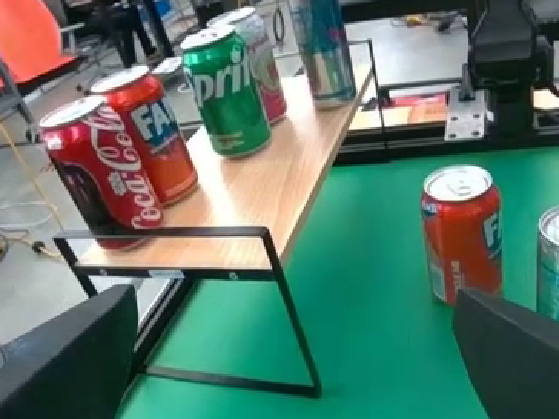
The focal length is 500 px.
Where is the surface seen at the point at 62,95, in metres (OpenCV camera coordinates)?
(-2.117, -1.105, 4.734)

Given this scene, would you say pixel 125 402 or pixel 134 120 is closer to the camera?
pixel 134 120

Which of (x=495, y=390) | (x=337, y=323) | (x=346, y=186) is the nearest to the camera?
(x=495, y=390)

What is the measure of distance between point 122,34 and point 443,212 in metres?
4.26

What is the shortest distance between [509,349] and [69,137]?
351 mm

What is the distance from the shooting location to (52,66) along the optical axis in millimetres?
5113

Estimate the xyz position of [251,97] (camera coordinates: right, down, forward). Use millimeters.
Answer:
(-29, -110, 492)

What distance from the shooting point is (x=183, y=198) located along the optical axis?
47.4 centimetres

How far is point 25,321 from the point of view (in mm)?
2082

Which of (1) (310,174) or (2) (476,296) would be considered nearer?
(2) (476,296)

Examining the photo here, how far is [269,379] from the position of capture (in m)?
0.46

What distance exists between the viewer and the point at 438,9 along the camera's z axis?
0.99m

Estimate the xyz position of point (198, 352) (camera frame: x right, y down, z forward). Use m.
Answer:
(-0.084, 0.149, 0.510)

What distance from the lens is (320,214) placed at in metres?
0.66

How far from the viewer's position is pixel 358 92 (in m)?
0.58

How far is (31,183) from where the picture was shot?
3357mm

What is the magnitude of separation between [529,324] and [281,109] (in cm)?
50.3

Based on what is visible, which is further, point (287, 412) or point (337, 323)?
point (337, 323)

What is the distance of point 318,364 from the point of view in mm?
460

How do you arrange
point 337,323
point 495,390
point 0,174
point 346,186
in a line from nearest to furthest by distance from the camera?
point 495,390 → point 337,323 → point 346,186 → point 0,174

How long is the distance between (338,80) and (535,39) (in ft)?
0.81

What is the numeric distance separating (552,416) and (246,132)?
1.459 feet

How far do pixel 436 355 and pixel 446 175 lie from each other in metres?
0.16
